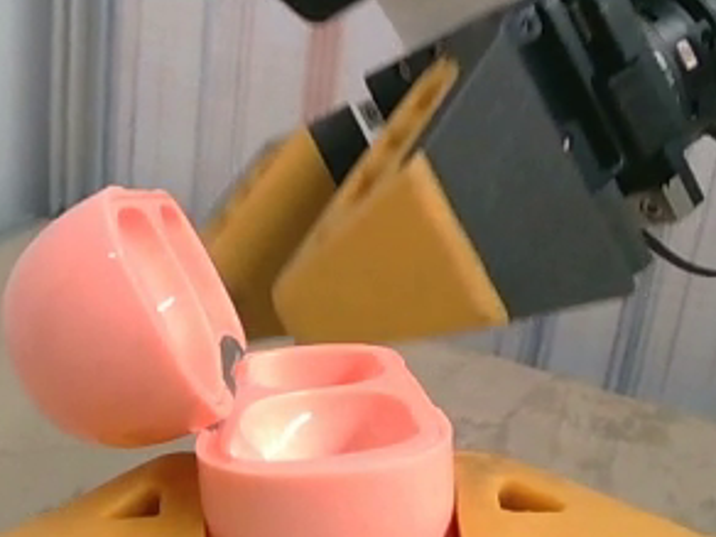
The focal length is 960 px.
Question: Work out how far the spot at pixel [136, 209] is from the spot at pixel [226, 418]. (in millimetres) A rough figure will do.
Answer: ~20 mm

Question: I'd like to know which is nearer the camera: the spot at pixel [624, 344] or the spot at pixel [489, 118].
Answer: the spot at pixel [489, 118]

Question: Please compute the straight-line distance between the spot at pixel [489, 118] and the spot at pixel [64, 116]. (in millimetres) A rough figure will do.
Answer: ~815 mm

Question: Quick one: depth of the spot at pixel [136, 209] in millimetres? A rough figure will do.
Answer: ~85 mm

Question: How far away does the spot at pixel [226, 418] sit from the point where this was shot in millimetres? A rough figure will do.
Answer: ~81 mm

Question: The spot at pixel [153, 371] and the spot at pixel [64, 116]: which is further from the camera?
Answer: the spot at pixel [64, 116]

Question: So how far is the spot at pixel [123, 351] from the spot at pixel [153, 371] in millimetres? A rough figure will do.
Answer: ~3 mm

